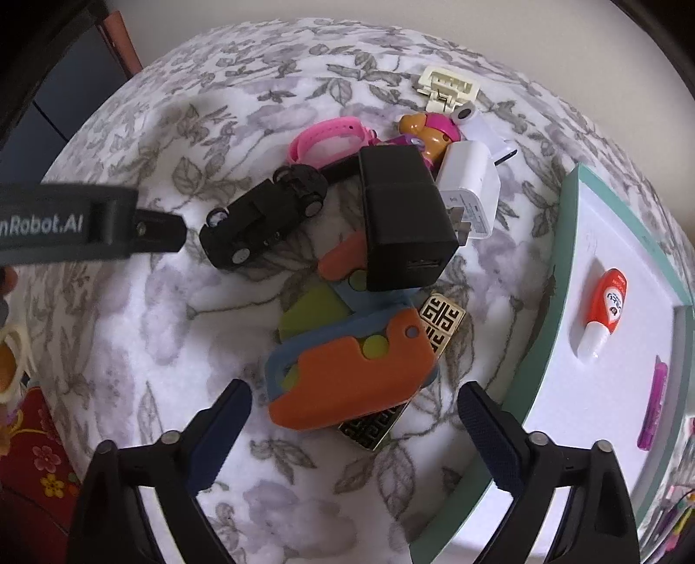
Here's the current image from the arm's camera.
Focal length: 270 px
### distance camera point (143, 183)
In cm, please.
16.7

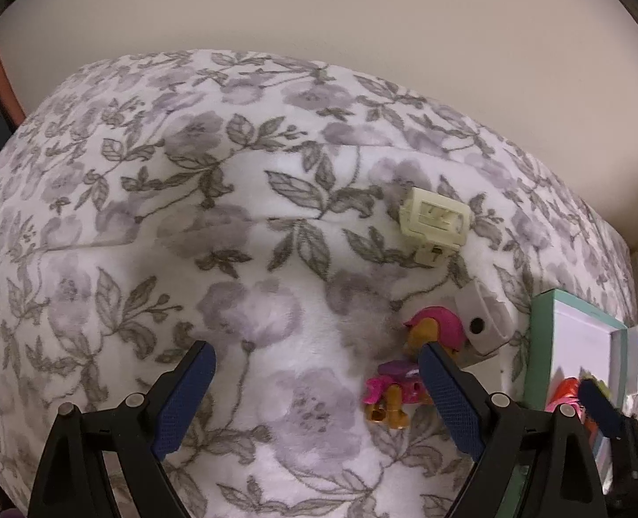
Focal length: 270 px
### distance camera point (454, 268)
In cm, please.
19.8

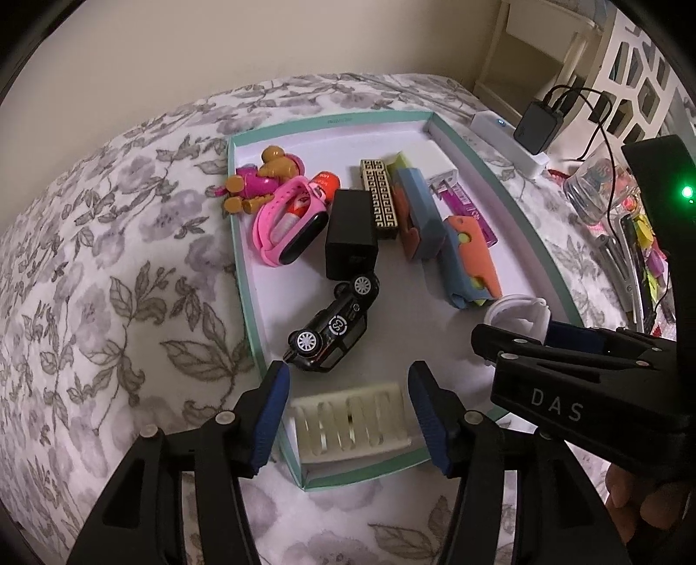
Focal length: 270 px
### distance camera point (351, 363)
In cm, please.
16.4

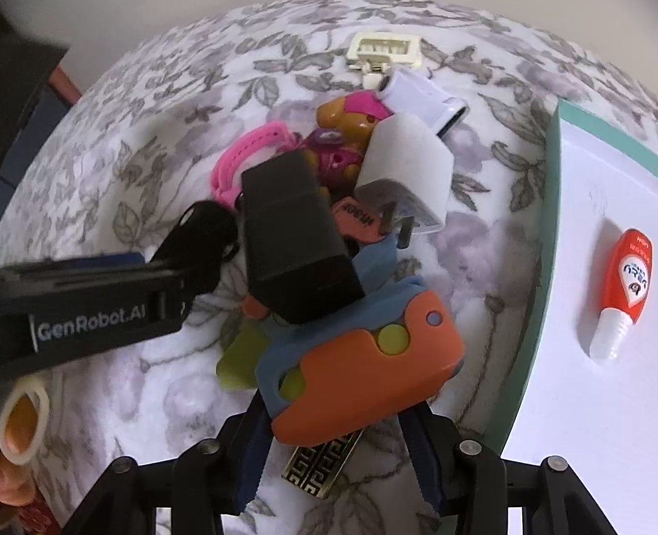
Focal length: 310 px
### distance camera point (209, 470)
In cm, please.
6.1

